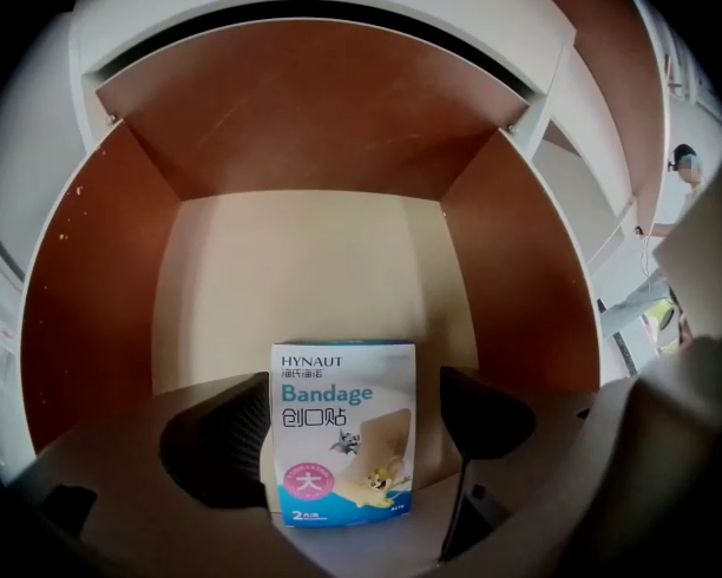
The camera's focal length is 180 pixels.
how far the desk drawer at (282, 267) from the point at (395, 245) About 9.2 cm.
Depth estimate for the point at (363, 218), please. About 14.8 cm.
Taking 7 cm as the threshold, is the desk drawer at (282, 267) beyond it from the camera? Return a boolean. True
If I'm looking through this camera, how far away is the point at (498, 310)? About 11.0 cm.
How far back from the lens is the point at (394, 123)? About 9.5 cm.
